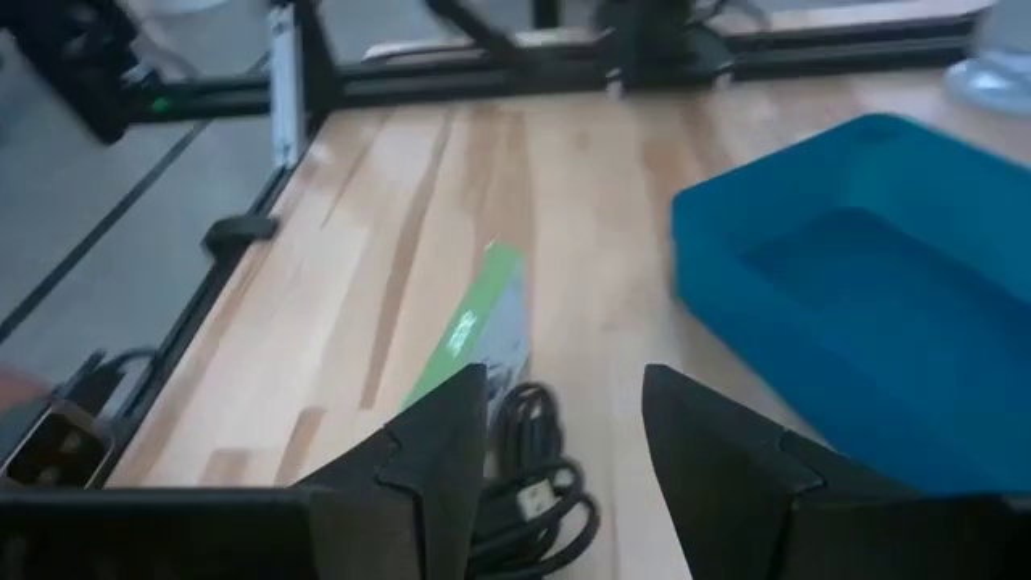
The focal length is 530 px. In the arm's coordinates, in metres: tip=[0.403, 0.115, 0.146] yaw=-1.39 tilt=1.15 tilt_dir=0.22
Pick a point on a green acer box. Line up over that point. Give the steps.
Green acer box: pixel (485, 339)
Going straight down, the gripper lands: below the picture
Offset right in the picture: about -0.031 m
Offset up in the picture: about 0.085 m
Picture right, in the arm's axes = (cos(yaw), sin(yaw)) = (cos(-1.39), sin(-1.39)) = (0.180, -0.984)
Picture up, in the arm's axes = (-sin(yaw), cos(yaw)) = (0.984, 0.180)
Move = offset right * picture right + offset up * picture up = -0.031 * (0.180, -0.984) + 0.085 * (0.984, 0.180) = (0.078, 0.046) m
Goal = tip + move = (0.403, 0.115) + (0.078, 0.046) = (0.481, 0.161) m
Length of the move = sqrt(0.078^2 + 0.046^2) = 0.091 m
Lined up before the move (within 0.02 m)? 0.091 >= 0.02, so no
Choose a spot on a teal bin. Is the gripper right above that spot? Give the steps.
Teal bin: pixel (854, 242)
Going straight down, the gripper lands: below the picture
Offset right in the picture: about 0.209 m
Offset up in the picture: about 0.215 m
Picture right, in the arm's axes = (cos(yaw), sin(yaw)) = (cos(-1.39), sin(-1.39)) = (0.180, -0.984)
Picture up, in the arm's axes = (-sin(yaw), cos(yaw)) = (0.984, 0.180)
Move = offset right * picture right + offset up * picture up = 0.209 * (0.180, -0.984) + 0.215 * (0.984, 0.180) = (0.249, -0.167) m
Goal = tip + move = (0.403, 0.115) + (0.249, -0.167) = (0.652, -0.052) m
Length of the move = sqrt(0.249^2 + (-0.167)^2) = 0.300 m
Lined up (within 0.02 m)? 0.300 >= 0.02, so no
